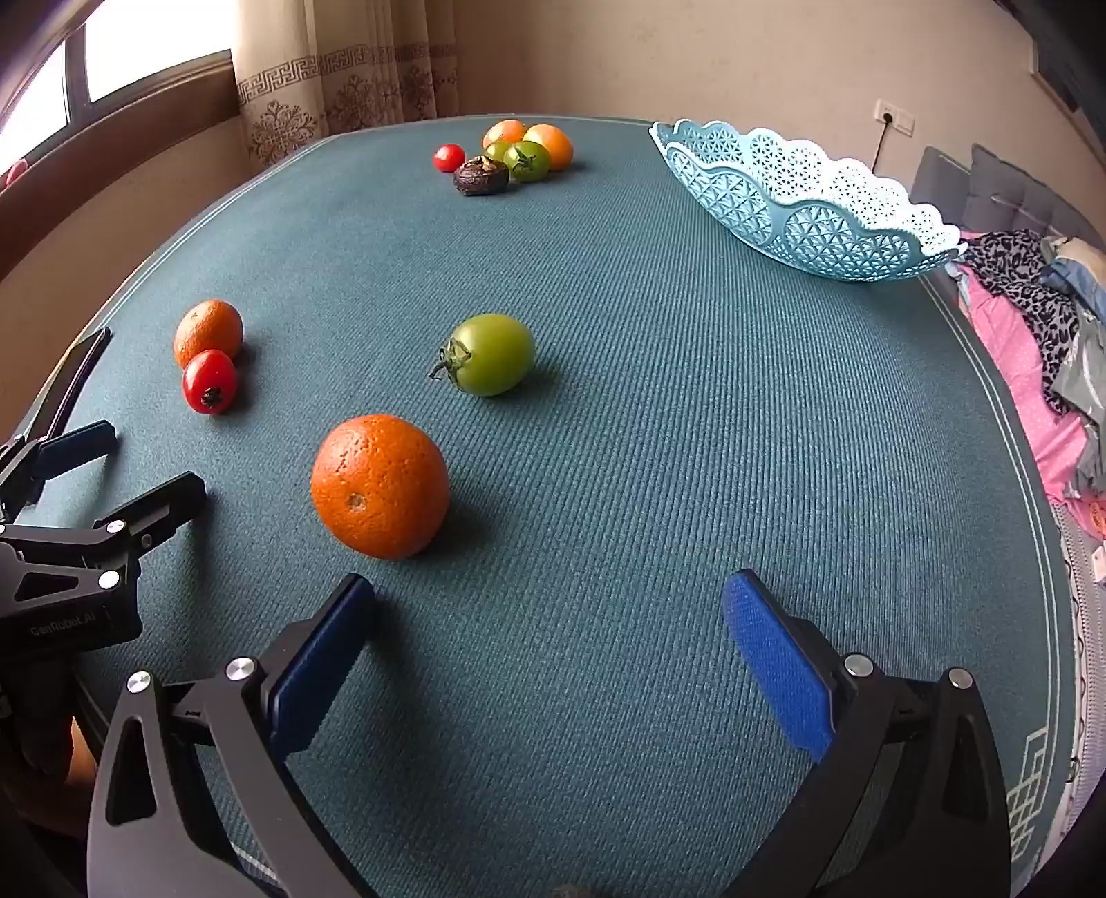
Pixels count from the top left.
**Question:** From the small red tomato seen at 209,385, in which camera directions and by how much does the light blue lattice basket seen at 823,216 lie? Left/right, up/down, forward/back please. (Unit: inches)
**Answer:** 10.2in to the right, 2.8in up and 0.1in back

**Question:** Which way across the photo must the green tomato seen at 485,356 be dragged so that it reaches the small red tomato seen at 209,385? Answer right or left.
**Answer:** left

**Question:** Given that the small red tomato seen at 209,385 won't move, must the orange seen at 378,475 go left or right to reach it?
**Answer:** left

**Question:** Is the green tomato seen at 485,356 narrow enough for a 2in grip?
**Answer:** yes

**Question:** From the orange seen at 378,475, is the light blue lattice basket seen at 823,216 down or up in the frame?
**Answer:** up

